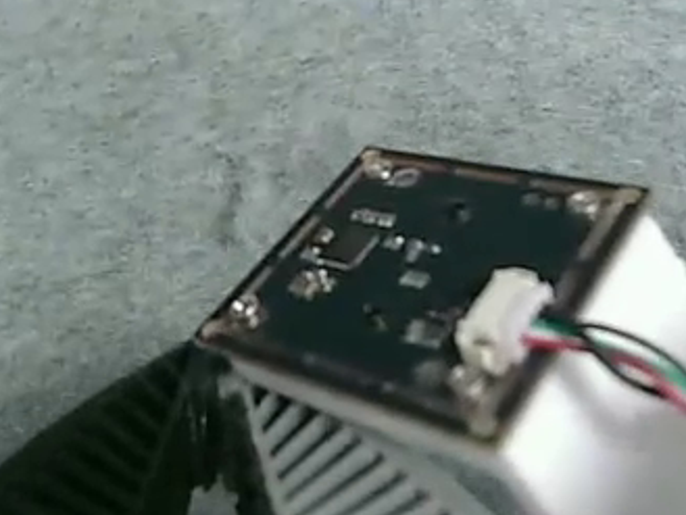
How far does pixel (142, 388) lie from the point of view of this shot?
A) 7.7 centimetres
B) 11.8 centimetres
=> B) 11.8 centimetres
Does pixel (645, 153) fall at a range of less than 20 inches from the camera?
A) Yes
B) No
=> A) Yes
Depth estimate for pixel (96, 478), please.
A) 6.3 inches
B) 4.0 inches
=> B) 4.0 inches
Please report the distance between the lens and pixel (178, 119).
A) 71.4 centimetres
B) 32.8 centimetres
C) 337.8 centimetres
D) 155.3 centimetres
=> B) 32.8 centimetres
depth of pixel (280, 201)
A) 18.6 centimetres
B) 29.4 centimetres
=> B) 29.4 centimetres
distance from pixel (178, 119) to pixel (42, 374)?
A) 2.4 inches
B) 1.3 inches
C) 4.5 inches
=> C) 4.5 inches
